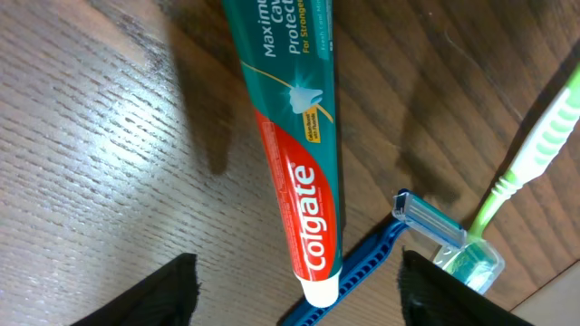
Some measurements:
**to line up with the toothbrush at (535, 144), should the gripper go left or right?
A: left
B: right**
B

**Given a maximum fingertip travel of 3 cm, is the blue razor at (363, 263) within reach of the gripper?
A: No
B: Yes**
A

**what vertical direction in the picture gets the gripper closer to the toothbrush at (535, 144), down or up?
A: down
B: up**
B

**Would 8 cm of travel straight ahead put the fingertips further forward than the toothbrush at (535, 144)?
A: Yes
B: No**
A

